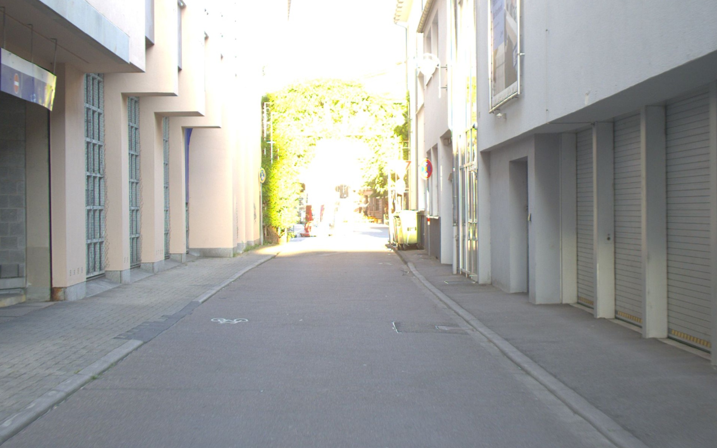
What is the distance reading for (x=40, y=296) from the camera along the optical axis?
19516 mm

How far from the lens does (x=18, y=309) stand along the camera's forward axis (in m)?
18.0

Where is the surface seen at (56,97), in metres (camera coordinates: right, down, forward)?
(-3.75, -1.56, 16.02)

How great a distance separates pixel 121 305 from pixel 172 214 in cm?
1107

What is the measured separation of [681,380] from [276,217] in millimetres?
43038

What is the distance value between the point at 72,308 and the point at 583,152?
26.0 ft

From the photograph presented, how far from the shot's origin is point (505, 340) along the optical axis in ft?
50.3

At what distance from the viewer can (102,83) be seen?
23.3m

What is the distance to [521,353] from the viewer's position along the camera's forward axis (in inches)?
548

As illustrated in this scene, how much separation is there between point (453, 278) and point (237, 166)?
12.5m

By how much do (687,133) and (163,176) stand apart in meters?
17.0

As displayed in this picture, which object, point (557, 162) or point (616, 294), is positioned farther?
point (557, 162)

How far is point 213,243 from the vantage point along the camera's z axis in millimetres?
38706

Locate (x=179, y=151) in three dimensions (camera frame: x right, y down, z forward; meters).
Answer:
(-4.70, -1.89, 33.90)

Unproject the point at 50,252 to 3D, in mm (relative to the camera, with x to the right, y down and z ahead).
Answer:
(-4660, 427, 19537)

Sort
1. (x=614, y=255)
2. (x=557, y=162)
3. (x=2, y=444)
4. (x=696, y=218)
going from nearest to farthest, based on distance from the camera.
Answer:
(x=2, y=444) → (x=696, y=218) → (x=614, y=255) → (x=557, y=162)

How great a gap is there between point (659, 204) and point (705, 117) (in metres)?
1.53

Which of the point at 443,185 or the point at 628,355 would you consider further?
the point at 443,185

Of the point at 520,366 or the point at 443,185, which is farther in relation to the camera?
the point at 443,185

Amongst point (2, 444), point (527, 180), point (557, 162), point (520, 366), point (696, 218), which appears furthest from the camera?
point (527, 180)

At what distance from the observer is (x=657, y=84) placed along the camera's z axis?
39.4 ft

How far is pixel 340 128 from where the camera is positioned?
54.3 m

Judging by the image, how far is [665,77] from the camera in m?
11.5
